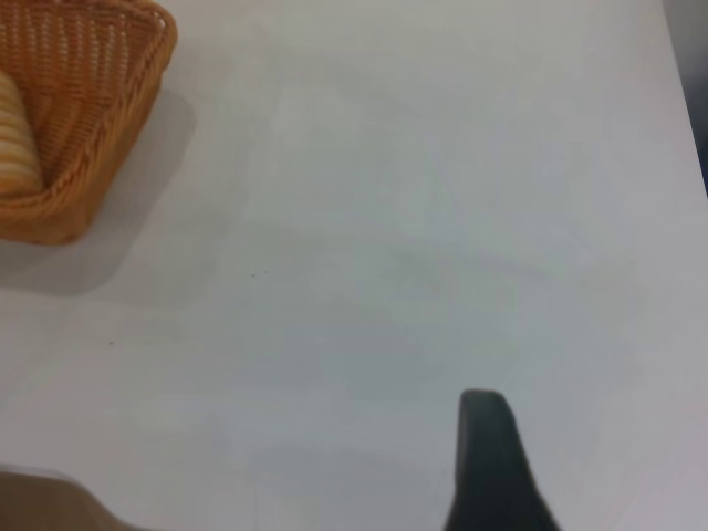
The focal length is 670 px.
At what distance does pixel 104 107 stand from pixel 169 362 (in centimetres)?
22.0

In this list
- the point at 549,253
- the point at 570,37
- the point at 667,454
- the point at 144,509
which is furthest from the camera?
the point at 570,37

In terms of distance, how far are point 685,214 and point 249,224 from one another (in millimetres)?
347

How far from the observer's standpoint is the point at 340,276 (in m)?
0.484

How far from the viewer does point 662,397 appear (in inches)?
18.23

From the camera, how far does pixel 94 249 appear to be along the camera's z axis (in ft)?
1.555

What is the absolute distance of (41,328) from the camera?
44.2cm

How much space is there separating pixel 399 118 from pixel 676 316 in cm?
26.3

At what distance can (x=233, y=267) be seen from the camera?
0.479 metres

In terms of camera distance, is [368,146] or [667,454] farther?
[368,146]

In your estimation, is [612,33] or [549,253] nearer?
[549,253]

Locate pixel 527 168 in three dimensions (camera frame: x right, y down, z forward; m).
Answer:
(0.146, -0.083, 0.552)

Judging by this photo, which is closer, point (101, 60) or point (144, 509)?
point (144, 509)

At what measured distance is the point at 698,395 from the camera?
1.531 feet

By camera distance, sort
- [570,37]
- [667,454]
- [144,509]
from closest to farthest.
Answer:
[144,509] → [667,454] → [570,37]

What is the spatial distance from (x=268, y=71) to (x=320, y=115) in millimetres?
64

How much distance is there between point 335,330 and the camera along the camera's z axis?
1.518ft

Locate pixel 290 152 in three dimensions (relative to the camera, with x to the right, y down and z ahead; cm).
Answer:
(-4.6, -9.4, 53.5)

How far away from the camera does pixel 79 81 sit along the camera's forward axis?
527 mm

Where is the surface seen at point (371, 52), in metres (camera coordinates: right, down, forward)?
(0.020, -0.193, 0.599)

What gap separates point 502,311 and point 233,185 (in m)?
0.222

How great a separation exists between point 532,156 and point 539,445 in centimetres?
24.2

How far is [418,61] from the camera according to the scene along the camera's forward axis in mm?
600
